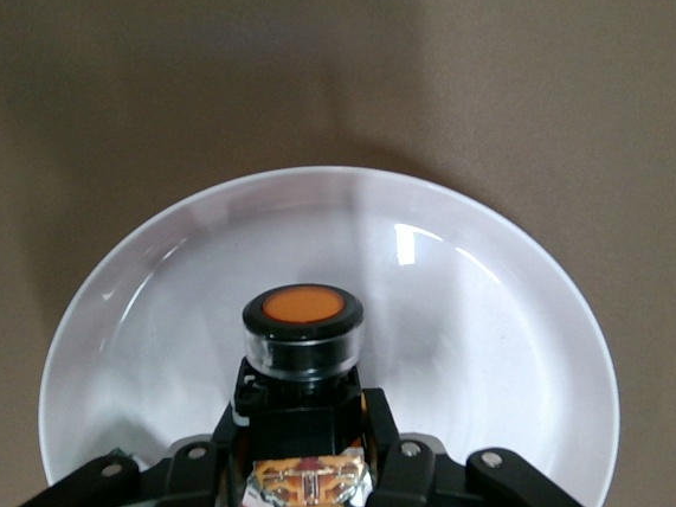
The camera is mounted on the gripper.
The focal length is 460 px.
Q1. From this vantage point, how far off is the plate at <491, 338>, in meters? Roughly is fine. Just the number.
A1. 0.15

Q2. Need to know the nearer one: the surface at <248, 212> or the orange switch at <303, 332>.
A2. orange switch at <303, 332>

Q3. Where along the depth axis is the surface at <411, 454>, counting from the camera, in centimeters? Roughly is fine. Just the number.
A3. 11

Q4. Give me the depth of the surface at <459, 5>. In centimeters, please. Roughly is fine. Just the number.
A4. 13

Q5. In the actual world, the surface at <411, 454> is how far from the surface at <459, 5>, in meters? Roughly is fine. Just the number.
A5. 0.13

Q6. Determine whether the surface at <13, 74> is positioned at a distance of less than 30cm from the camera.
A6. yes

